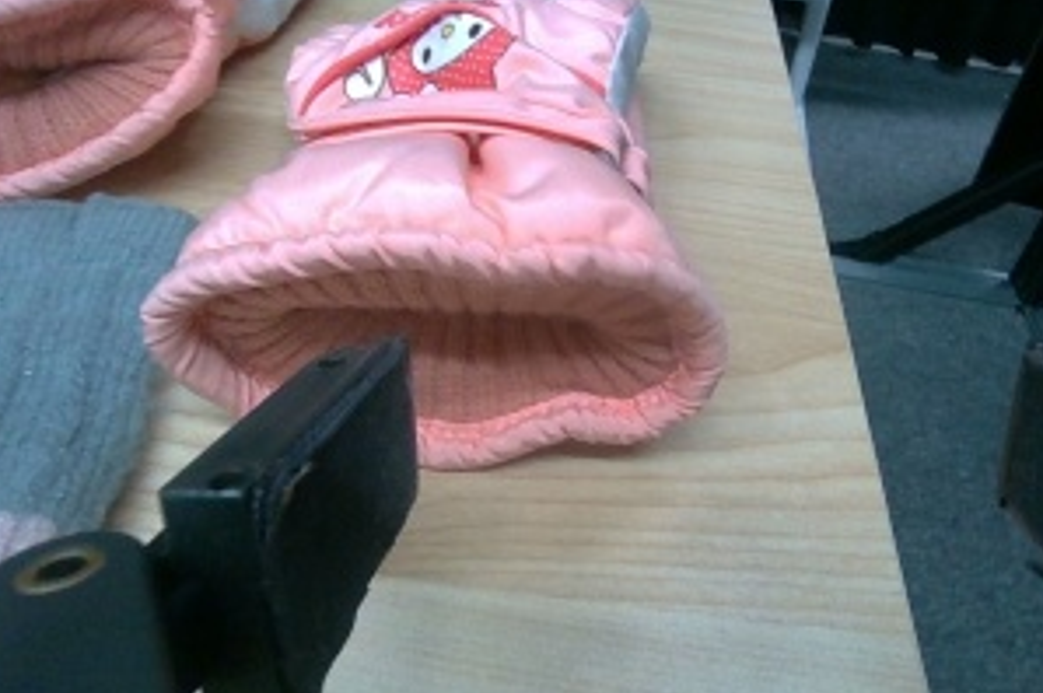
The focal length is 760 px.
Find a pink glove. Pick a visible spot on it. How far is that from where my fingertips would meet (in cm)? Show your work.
Where the fingertips would meet: pixel (692, 390), depth ≈ 11.2 cm
Pink glove: pixel (449, 225), depth ≈ 12.0 cm
Forward = object depth - fingertip depth = 12.0 - 11.2 = 0.8 cm
Right of the fingertips ≈ -3.7 cm
Down from the fingertips ≈ -2.5 cm
Distance = sqrt(forward^2 + right^2 + down^2) = sqrt(0.8^2 + (-3.7)^2 + (-2.5)^2) = 4.5 cm
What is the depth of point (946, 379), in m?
1.12
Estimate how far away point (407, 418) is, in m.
0.09
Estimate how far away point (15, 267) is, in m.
0.17
